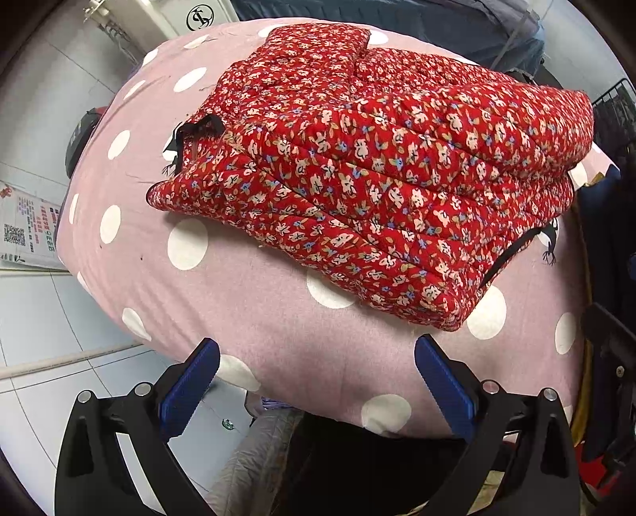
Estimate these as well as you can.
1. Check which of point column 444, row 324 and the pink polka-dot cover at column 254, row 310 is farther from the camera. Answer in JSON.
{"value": "pink polka-dot cover at column 254, row 310"}
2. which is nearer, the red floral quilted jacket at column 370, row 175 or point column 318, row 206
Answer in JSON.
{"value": "red floral quilted jacket at column 370, row 175"}
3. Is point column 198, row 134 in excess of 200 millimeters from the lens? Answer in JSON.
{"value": true}
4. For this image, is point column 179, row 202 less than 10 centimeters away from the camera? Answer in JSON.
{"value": false}
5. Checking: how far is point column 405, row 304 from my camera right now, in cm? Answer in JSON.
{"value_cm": 20.4}
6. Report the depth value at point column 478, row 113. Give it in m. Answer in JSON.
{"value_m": 0.126}
